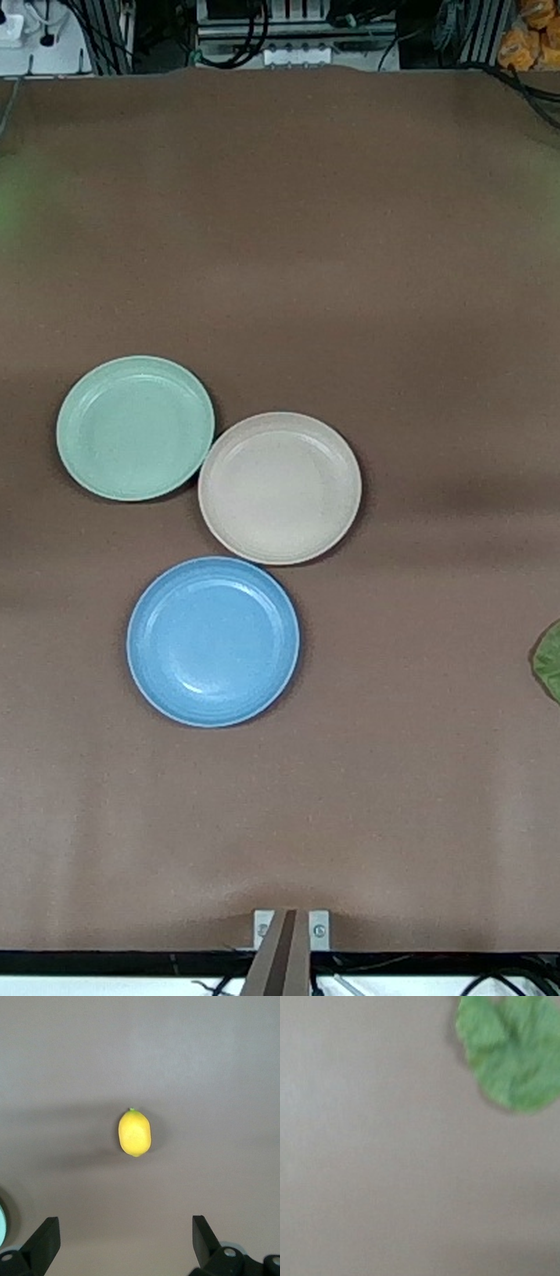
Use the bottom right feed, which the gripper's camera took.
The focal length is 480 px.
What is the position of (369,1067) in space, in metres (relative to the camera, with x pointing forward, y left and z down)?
(0.474, 0.049, -0.067)

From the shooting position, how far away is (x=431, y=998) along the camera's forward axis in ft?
1.544

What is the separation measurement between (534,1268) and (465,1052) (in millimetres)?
222

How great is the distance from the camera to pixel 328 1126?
18.73 inches

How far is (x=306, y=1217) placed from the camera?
1.568 feet

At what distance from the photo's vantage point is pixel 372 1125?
474 mm

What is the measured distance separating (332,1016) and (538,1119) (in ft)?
0.736

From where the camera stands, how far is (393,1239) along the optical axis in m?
0.475

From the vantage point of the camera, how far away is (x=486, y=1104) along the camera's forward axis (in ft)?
1.543

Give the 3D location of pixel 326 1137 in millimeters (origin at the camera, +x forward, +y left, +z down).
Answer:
(476, 93, 2)

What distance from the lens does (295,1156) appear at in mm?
478

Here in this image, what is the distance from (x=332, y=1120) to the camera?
47.6 cm

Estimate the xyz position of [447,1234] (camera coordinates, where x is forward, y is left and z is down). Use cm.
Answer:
(47.3, -2.7, 9.8)

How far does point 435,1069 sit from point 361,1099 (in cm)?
7.8

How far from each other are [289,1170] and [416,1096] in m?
0.147

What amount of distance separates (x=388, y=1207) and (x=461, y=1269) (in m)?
0.095

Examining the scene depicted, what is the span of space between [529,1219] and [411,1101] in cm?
16.3

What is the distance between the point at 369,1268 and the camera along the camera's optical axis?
47.6 centimetres
